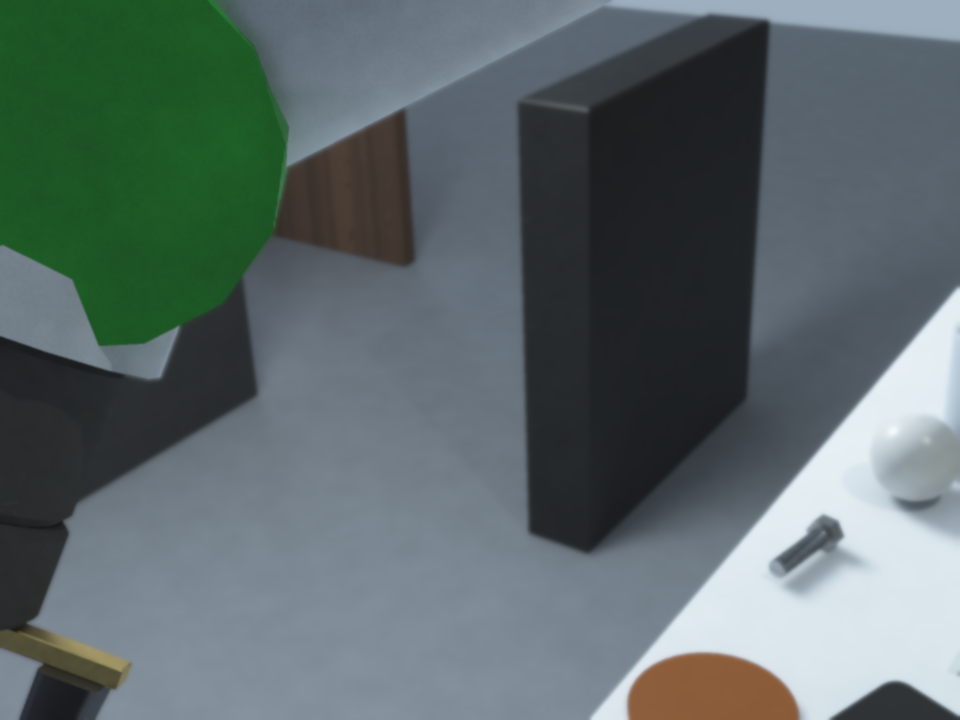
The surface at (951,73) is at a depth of 4.5 metres.
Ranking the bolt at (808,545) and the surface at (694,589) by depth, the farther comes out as the surface at (694,589).
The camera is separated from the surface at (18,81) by 0.3 metres.
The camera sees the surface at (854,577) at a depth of 0.8 metres.
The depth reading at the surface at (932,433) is 0.8 metres.
